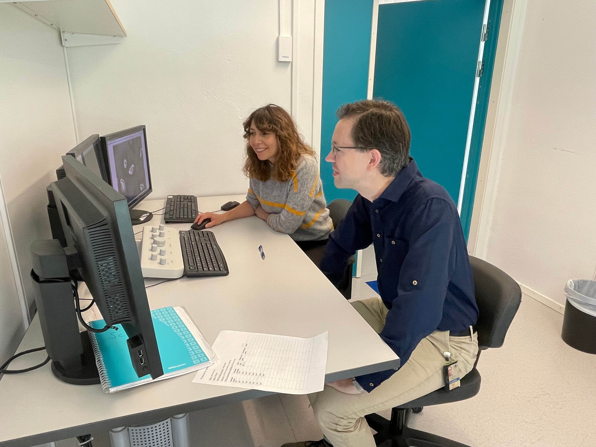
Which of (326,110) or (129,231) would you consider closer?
(129,231)

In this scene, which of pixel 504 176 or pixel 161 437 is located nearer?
pixel 161 437

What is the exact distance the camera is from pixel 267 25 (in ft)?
7.54

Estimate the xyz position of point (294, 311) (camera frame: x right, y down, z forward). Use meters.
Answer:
(-0.01, 0.25, 1.15)

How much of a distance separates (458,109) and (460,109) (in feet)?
0.05

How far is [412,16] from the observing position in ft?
9.36

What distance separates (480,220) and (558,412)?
1.58m

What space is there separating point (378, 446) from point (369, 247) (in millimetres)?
1914

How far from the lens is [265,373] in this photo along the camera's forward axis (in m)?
0.90

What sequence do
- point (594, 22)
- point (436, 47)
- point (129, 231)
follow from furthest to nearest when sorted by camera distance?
point (436, 47), point (594, 22), point (129, 231)

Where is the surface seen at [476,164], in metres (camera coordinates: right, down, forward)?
(1.35, -0.45, 3.11)

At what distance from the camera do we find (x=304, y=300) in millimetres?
1211

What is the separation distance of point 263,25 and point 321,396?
196 centimetres

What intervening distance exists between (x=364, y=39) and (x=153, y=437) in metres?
2.39

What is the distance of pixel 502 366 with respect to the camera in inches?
83.0

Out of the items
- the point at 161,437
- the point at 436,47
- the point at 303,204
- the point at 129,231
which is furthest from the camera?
the point at 436,47

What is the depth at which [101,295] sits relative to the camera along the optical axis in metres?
0.69

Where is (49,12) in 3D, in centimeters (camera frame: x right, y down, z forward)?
(-91, -78, 151)

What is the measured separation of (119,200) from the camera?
0.62 meters

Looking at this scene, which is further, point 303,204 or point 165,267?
point 303,204

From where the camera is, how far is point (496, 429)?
1.70 m

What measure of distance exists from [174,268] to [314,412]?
2.05ft

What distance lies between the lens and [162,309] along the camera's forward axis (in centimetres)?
112
